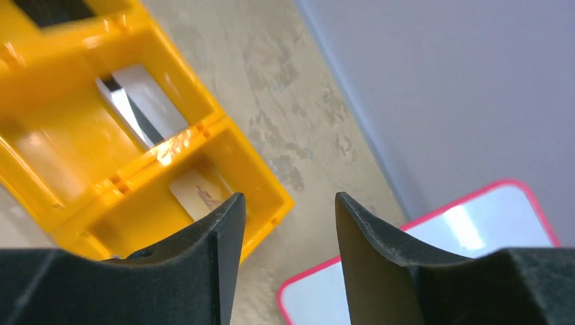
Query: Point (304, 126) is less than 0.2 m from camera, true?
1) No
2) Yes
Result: 1
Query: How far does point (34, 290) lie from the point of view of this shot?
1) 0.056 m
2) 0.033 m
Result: 2
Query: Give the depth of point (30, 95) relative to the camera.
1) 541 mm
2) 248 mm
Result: 2
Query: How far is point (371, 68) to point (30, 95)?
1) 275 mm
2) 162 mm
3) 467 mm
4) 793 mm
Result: 3
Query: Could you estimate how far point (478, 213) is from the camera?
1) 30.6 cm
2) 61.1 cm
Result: 1
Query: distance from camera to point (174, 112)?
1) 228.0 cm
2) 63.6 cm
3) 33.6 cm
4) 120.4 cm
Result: 3
